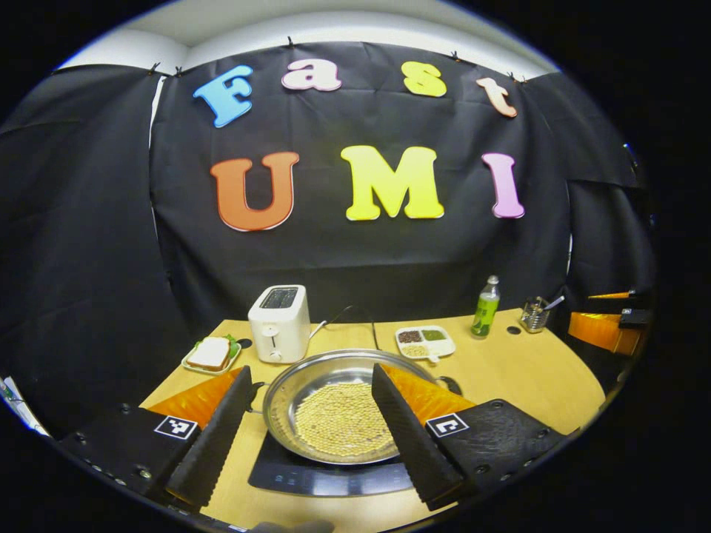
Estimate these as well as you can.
Taking depth into account, the surface at [412, 428] and the surface at [192, 352] are 59.6 centimeters apart.
Given the surface at [427, 423] and the surface at [338, 165], the farther one from the lens is the surface at [338, 165].
The surface at [412, 428] lies at roughly 7.5 centimeters from the camera.
Between the surface at [395, 200] and the surface at [192, 352], the greater distance from the camera belongs to the surface at [395, 200].
The surface at [214, 337] lies at roughly 51.5 centimeters from the camera.
The depth of the surface at [125, 229] is 48.1 centimeters.
